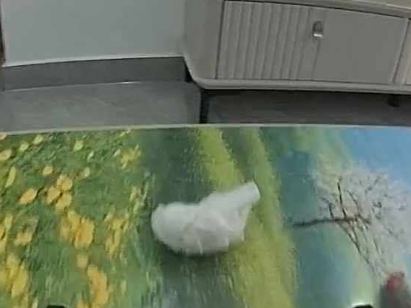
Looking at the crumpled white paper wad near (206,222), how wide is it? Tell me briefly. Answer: Something like 35 millimetres.
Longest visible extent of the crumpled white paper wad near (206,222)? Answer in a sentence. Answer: It comes to about 59 millimetres.
